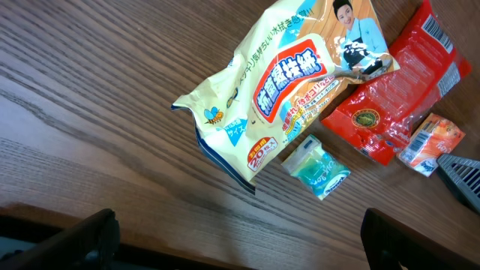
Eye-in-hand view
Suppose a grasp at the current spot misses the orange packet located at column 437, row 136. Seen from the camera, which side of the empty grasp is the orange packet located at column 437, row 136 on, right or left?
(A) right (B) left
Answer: (A)
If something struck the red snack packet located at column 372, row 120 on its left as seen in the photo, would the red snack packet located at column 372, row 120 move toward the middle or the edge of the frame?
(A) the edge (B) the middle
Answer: (A)
